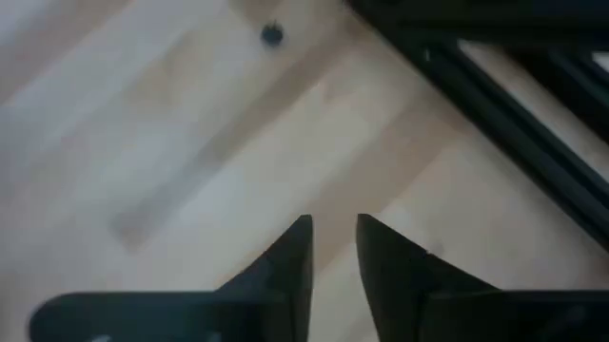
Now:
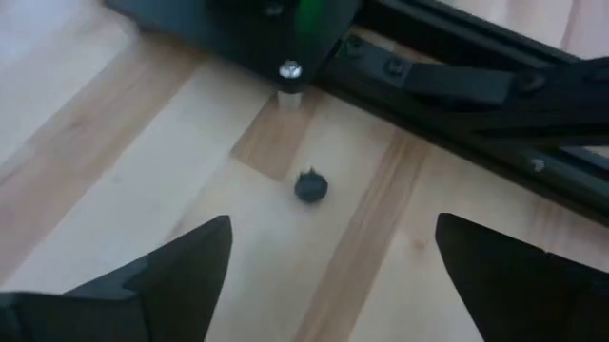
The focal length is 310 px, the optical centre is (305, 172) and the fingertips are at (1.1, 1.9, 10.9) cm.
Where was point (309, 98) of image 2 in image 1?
out of view
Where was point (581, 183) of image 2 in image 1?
[450, 77]
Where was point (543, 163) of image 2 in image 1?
[429, 55]
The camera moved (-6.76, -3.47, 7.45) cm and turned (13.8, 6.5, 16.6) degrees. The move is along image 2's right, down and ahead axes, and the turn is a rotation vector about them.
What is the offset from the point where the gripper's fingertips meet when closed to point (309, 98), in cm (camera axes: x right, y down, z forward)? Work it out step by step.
Same point in image 1: out of view, so can't triangulate
Depth ≈ 16.4 cm
Right of the camera = (x - centre x) · depth / focal length = (309 - 305) · 16.4 / 310 = 0.2 cm
Down from the camera = (y - centre y) · depth / focal length = (98 - 172) · 16.4 / 310 = -3.9 cm
Offset = (right, down, depth) - fingertips = (0.2, -3.9, 16.4) - (1.1, 1.9, 10.9) = (-0.9, -5.8, 5.5) cm
Between the fingers? no
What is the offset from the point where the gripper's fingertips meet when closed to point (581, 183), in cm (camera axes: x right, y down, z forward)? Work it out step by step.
Same point in image 1: (450, 77)
Lens distortion: small
Corrected for the turn = (450, 77) rotated by (-13.8, -6.5, -16.6) degrees = (384, 127)
Shift in x = 384 - 581 = -197 px
Pixels from centre = 384 - 305 = 79 px
Depth = (focal length · move right - pixels from centre · move ahead) / shift = (310 · (-6.76) - 79 · 7.45) / (-197) = (-2095.6 - 588.55) / (-197) = -2684.15 / (-197) = 13.6 cm
Right of the camera ≈ 12.3 cm
Down from the camera ≈ 0.5 cm
Offset = (right, down, depth) - fingertips = (12.3, 0.5, 13.6) - (1.1, 1.9, 10.9) = (11.2, -1.4, 2.7) cm
Between the fingers? no
